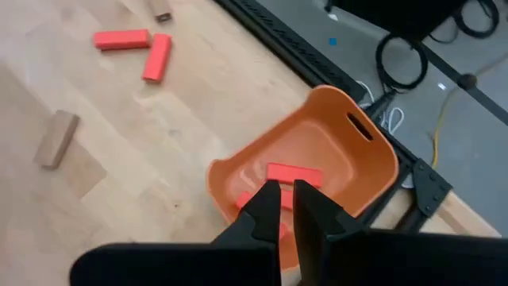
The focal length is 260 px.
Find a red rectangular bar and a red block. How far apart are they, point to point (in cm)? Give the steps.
Red rectangular bar: pixel (281, 171), depth ≈ 35.0 cm
Red block: pixel (109, 40), depth ≈ 37.6 cm
Offset in the image plane ≈ 31.6 cm
Depth offset = 37.6 - 35.0 = 2.6 cm
Distance = sqrt(offset in the image plane^2 + depth offset^2) = sqrt(31.6^2 + 2.6^2) = 31.7 cm
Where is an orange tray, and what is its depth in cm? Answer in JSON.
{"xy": [327, 139], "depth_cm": 38.1}
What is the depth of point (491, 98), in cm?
143.4
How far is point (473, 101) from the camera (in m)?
1.419
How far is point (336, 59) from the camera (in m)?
1.402
